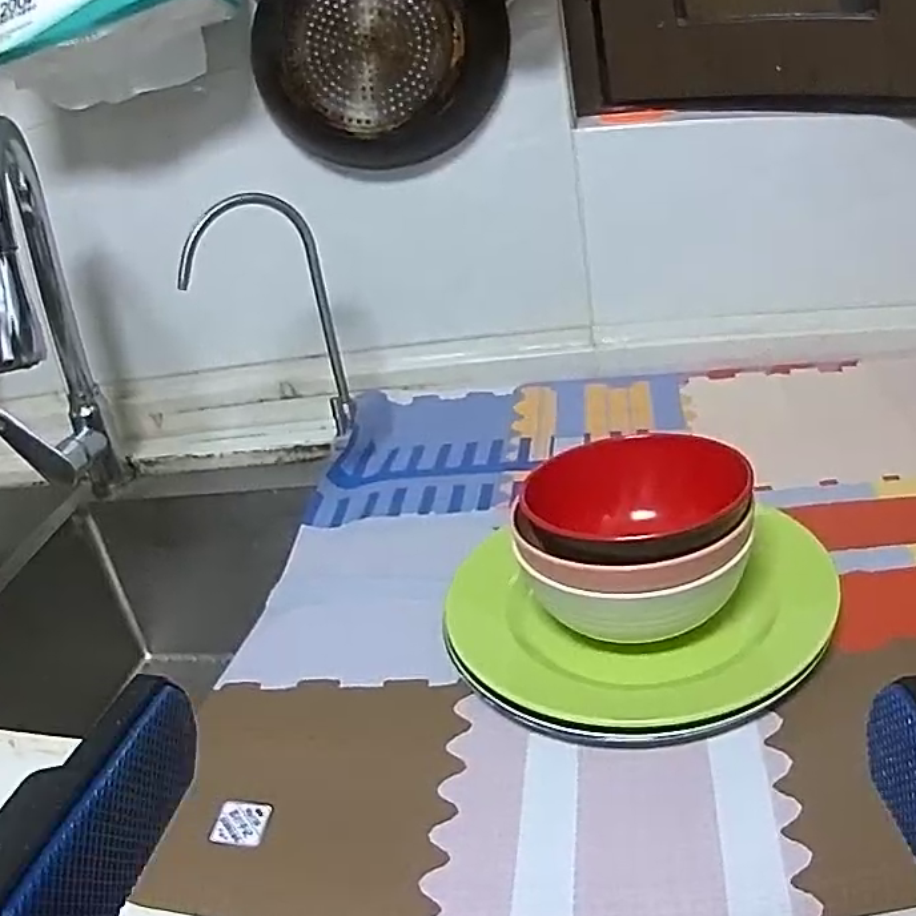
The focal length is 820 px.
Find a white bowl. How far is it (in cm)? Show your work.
Pixel: (655, 615)
Opposite edges: (544, 608), (738, 586)
Span in the image = √((738 − 544)² + (608 − 586)²) = 195 px
Real span ≈ 9.6 cm
Distance from the camera = focal length × real span / span in the image = 820 × 9.6 / 195 = 40.4 cm
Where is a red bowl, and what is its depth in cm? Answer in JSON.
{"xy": [647, 495], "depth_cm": 45.3}
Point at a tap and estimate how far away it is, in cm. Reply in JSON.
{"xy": [4, 177], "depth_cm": 46.8}
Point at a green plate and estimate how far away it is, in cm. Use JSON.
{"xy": [774, 627], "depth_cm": 40.5}
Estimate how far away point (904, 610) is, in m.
0.42
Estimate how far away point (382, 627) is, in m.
0.47
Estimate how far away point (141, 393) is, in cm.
79.4
